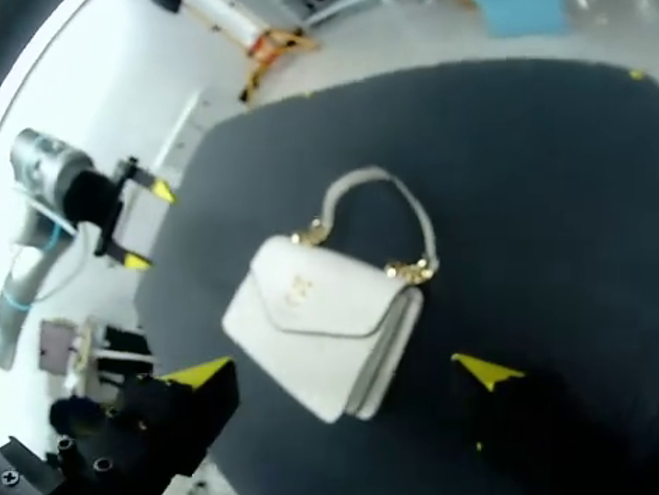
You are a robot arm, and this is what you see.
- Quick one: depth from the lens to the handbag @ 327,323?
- The depth is 243 mm.
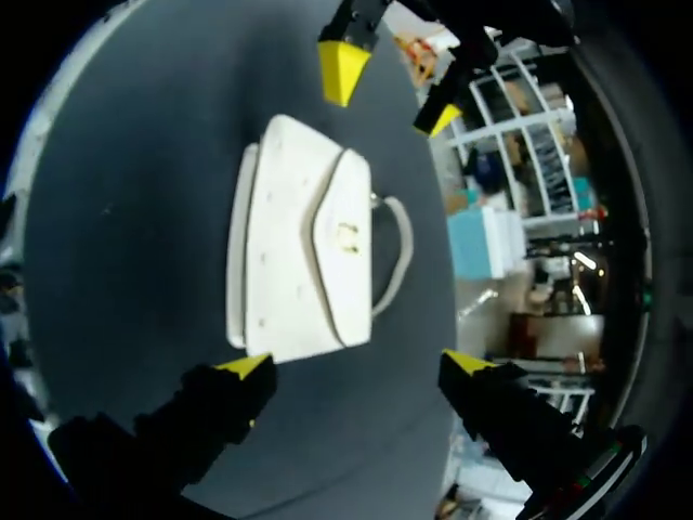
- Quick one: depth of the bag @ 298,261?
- The depth is 170 mm.
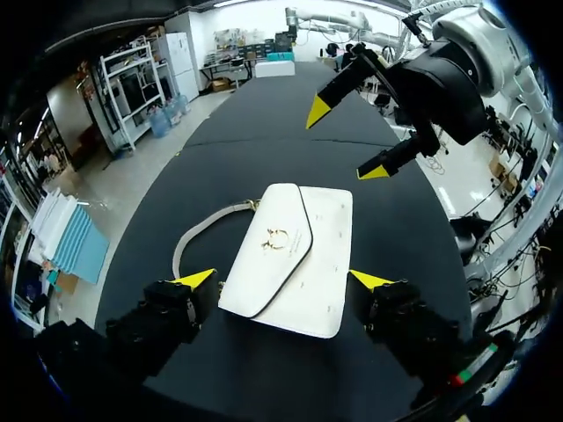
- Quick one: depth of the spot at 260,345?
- The depth is 186 mm.
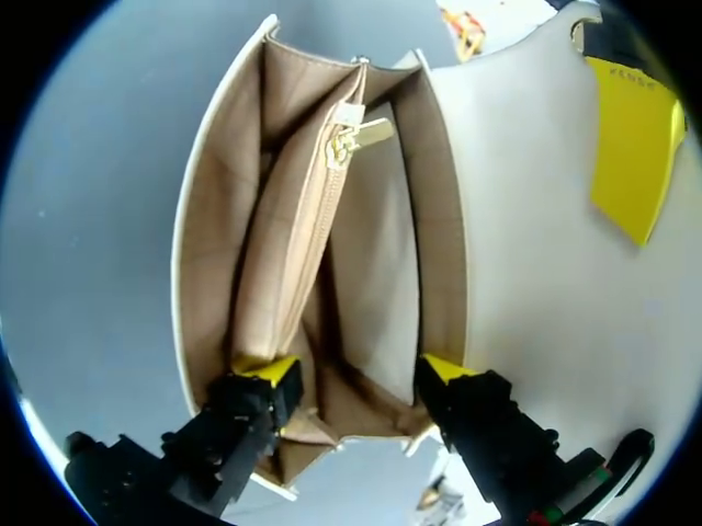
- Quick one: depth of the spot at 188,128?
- The depth is 105 mm.
